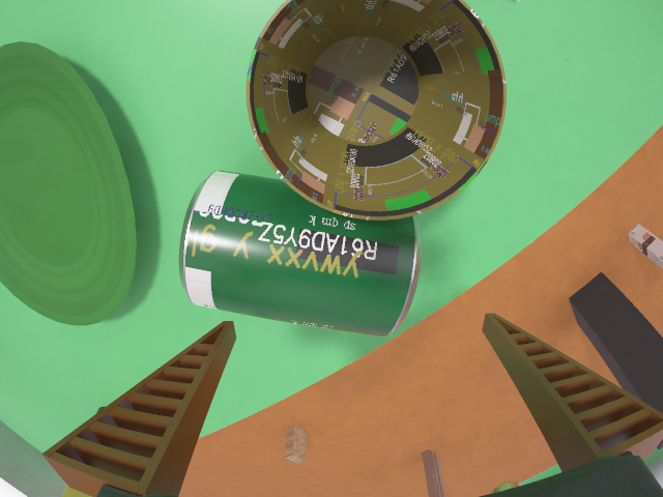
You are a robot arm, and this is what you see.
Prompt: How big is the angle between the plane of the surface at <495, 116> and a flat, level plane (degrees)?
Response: 88 deg.

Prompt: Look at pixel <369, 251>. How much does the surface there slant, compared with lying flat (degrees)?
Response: 42 deg.

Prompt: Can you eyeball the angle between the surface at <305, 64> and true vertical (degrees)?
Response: 17 deg.

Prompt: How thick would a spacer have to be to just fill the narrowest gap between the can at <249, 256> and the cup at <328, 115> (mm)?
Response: 9 mm.

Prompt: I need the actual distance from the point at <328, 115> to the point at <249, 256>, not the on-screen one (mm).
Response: 91 mm.

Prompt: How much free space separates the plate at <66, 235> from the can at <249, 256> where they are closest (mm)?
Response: 53 mm.

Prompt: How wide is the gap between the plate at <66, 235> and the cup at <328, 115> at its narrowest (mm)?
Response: 103 mm.

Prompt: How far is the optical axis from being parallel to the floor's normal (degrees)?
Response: 29 deg.

